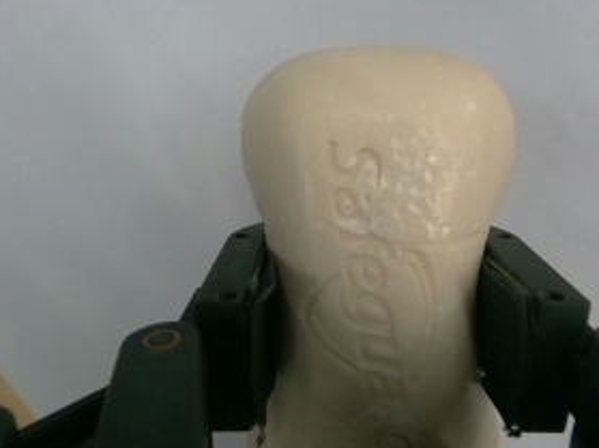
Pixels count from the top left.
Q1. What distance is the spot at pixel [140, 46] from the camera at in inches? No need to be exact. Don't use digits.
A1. Six inches.

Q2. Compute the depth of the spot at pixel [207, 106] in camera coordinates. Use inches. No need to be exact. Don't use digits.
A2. Six inches.

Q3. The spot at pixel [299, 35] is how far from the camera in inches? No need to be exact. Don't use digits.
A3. Six inches.

